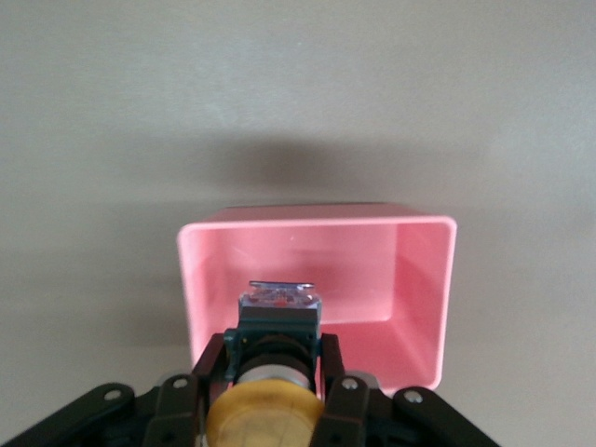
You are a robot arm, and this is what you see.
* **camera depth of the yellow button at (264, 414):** 10 cm
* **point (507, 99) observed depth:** 25 cm
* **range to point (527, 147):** 25 cm
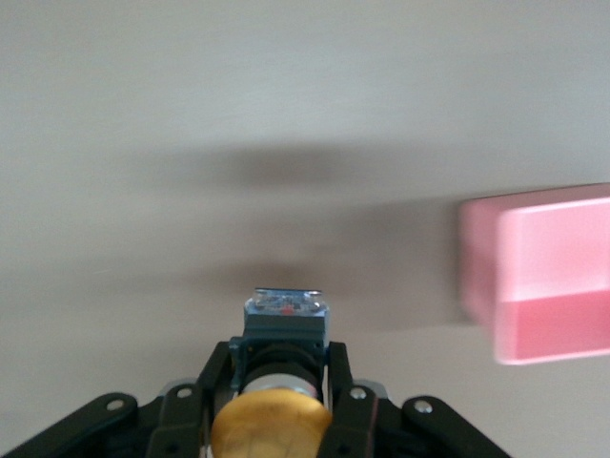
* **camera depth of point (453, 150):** 28 cm
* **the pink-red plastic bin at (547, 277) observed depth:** 31 cm
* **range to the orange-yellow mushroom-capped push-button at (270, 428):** 10 cm
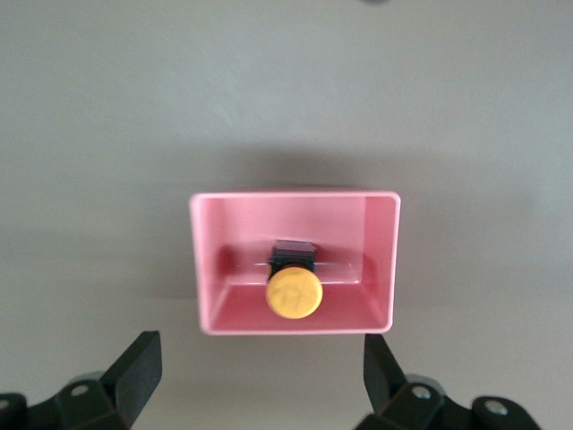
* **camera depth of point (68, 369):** 34 cm
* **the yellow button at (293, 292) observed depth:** 24 cm
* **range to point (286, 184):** 30 cm
